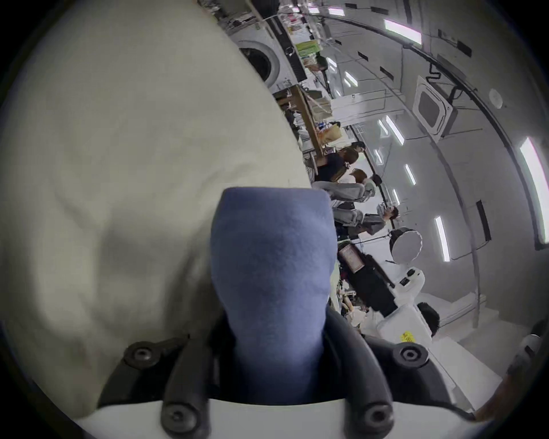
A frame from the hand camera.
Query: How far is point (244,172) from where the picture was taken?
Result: 234 mm.
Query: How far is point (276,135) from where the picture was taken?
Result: 506 mm.
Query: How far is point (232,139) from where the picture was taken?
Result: 220 mm.
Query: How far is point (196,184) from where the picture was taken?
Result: 139 mm.
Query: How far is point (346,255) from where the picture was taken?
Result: 226 mm.
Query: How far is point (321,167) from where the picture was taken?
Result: 1637 mm.
